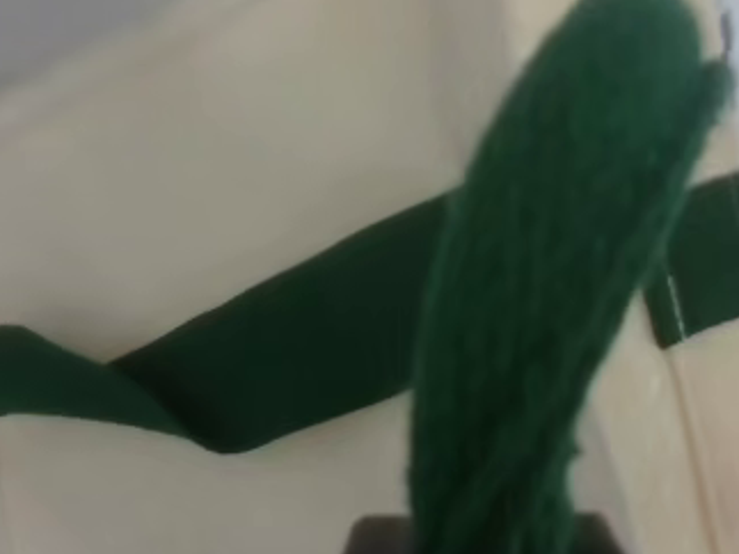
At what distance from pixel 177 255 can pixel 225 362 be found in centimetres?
4.0

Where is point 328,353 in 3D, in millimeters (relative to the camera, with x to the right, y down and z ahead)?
(-12, 23, 411)

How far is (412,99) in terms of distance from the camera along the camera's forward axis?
421 mm

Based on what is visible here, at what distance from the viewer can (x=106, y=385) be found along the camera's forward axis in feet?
1.39

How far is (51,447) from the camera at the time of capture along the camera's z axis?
433 millimetres

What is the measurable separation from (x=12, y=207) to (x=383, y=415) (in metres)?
0.14

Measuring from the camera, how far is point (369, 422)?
1.369 ft

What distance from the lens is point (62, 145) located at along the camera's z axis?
1.469 feet

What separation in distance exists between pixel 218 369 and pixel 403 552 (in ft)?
1.03

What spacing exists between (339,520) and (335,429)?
27 millimetres

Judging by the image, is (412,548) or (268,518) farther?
(268,518)

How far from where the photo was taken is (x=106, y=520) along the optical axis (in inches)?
16.81

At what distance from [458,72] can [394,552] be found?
31.6cm

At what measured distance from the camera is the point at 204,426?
422 millimetres

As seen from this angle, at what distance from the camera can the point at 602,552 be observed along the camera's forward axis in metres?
0.11

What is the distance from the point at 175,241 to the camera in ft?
1.43

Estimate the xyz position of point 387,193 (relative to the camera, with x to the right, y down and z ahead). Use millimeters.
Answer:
(6, -25, 420)

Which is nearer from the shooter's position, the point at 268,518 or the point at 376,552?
the point at 376,552

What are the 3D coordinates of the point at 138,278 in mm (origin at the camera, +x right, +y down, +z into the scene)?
(-72, 0, 438)

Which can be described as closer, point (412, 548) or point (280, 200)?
point (412, 548)

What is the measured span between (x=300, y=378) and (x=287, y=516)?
42mm
